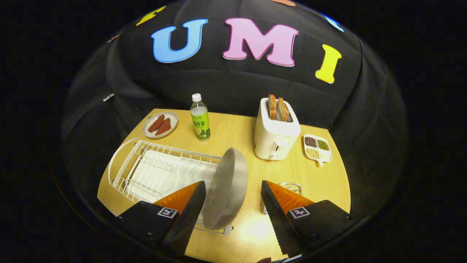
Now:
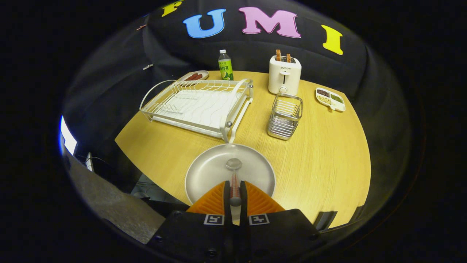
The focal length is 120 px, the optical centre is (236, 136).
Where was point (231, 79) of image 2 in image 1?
[208, 136]
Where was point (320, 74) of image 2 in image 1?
[303, 110]
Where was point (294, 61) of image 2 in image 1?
[291, 118]
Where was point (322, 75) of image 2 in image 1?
[306, 111]
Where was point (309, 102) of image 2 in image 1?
[299, 162]
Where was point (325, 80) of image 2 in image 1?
[308, 115]
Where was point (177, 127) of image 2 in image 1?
hidden
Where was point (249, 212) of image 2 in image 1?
on the gripper
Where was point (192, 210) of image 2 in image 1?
on the gripper
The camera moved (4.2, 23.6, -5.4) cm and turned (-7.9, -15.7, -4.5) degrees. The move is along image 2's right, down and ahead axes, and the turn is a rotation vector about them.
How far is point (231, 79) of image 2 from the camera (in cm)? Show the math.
In image 1: (208, 136)
Lens distortion: too large to triangulate
Estimated depth ≈ 50.6 cm
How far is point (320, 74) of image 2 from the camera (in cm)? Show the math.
In image 1: (303, 110)
Lens distortion: too large to triangulate
Estimated depth ≈ 51.8 cm
